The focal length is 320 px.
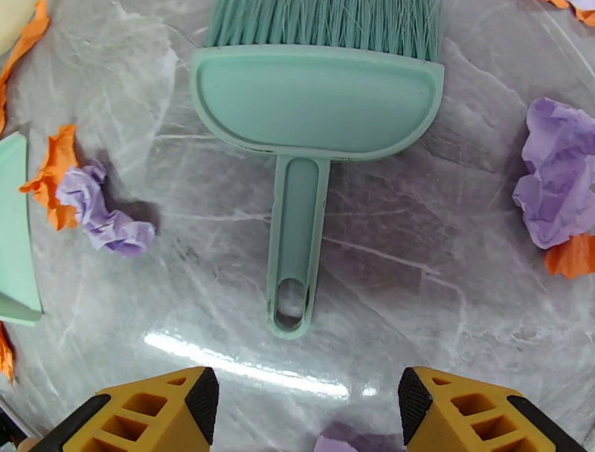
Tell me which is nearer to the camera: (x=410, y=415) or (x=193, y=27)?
(x=410, y=415)

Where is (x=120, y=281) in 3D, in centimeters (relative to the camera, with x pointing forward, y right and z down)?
(15.0, -10.3, 3.0)

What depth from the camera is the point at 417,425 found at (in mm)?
72

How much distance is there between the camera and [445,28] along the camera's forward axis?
127 mm

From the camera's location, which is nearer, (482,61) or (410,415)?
(410,415)

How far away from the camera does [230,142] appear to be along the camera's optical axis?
13.6 cm

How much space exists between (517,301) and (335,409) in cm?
11.1

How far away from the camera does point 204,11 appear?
0.449 feet

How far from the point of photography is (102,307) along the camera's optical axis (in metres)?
0.152

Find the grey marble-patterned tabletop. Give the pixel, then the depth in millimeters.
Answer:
(461, 313), 135 millimeters

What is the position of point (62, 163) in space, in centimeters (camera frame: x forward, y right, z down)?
(14.4, -15.0, -3.9)

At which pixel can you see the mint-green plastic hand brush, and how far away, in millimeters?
(316, 99), 135 millimeters

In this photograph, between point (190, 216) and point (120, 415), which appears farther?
point (190, 216)

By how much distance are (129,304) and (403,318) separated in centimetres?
14.4

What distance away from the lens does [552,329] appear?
130 mm

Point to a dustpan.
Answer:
[13,230]

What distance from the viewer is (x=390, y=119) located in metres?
0.133

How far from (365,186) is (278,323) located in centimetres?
7.3

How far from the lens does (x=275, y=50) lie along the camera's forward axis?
12.9cm

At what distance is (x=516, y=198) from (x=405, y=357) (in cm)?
9.4
